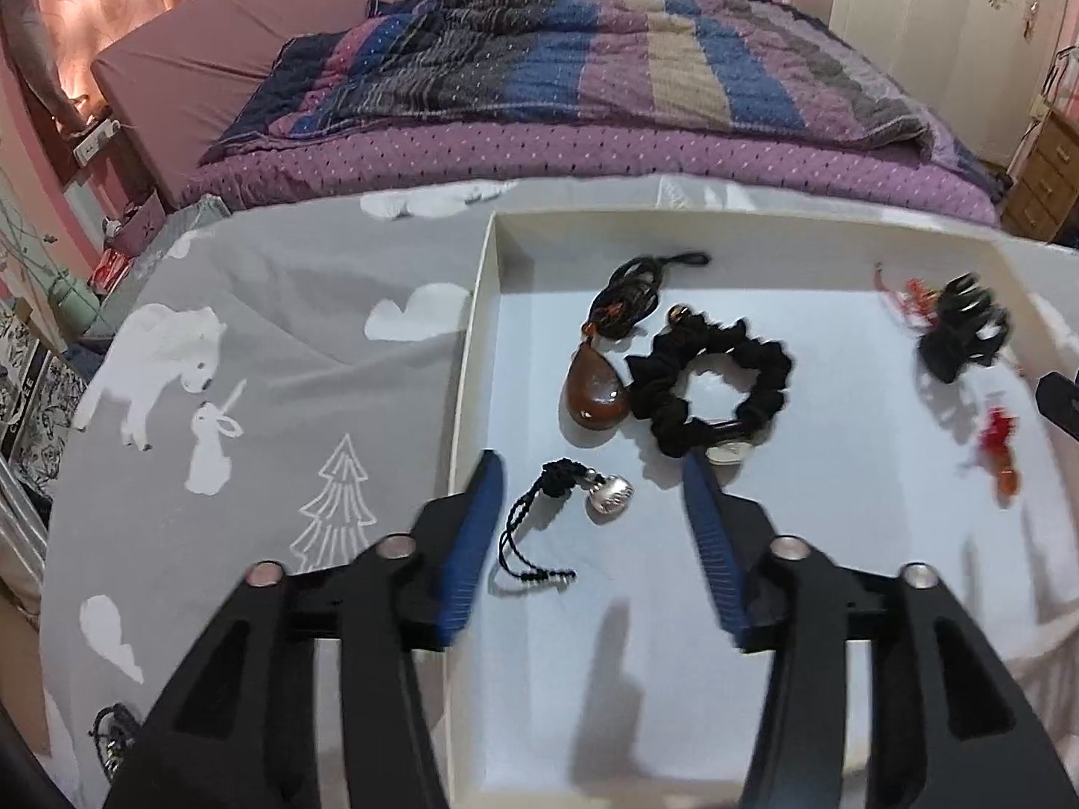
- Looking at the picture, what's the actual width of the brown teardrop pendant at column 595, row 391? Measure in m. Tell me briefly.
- It measures about 0.025 m.
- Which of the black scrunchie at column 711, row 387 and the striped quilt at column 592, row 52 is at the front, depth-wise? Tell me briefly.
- The black scrunchie is the nearer one.
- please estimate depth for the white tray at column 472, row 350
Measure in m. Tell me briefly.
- Roughly 0.169 m from the viewpoint.
